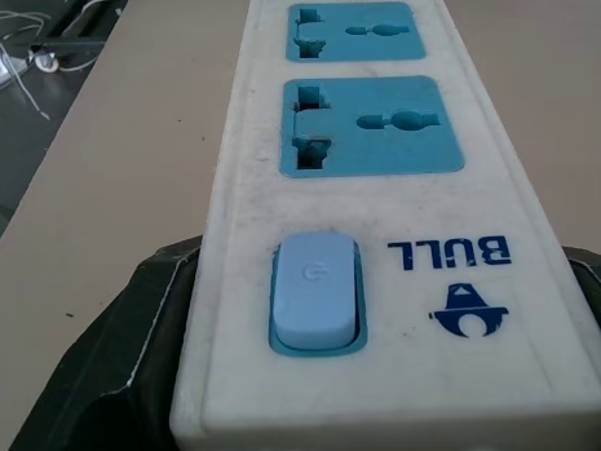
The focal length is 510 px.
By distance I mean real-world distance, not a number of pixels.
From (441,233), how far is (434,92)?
0.039 meters

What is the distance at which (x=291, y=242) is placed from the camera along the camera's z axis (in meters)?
0.070

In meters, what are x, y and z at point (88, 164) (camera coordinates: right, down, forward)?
(-0.061, -0.018, 0.150)

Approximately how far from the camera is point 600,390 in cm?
6.1

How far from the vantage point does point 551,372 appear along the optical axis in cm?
6.1

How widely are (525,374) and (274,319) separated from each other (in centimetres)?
3.1

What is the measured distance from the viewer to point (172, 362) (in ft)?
0.223

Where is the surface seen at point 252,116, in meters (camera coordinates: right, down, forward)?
(-0.009, -0.021, 0.098)

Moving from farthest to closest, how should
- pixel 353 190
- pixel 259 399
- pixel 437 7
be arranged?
pixel 437 7 > pixel 353 190 > pixel 259 399

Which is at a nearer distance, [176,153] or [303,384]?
[303,384]

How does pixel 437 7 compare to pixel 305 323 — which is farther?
pixel 437 7

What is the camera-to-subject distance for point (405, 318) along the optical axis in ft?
0.221

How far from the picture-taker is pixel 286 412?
0.199ft

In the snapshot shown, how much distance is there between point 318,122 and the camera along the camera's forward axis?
0.096 m

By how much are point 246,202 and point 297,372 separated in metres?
0.030

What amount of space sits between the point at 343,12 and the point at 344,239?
8.2cm

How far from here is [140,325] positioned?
68 millimetres

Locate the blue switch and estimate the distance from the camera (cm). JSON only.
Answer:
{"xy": [314, 292], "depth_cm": 6.6}
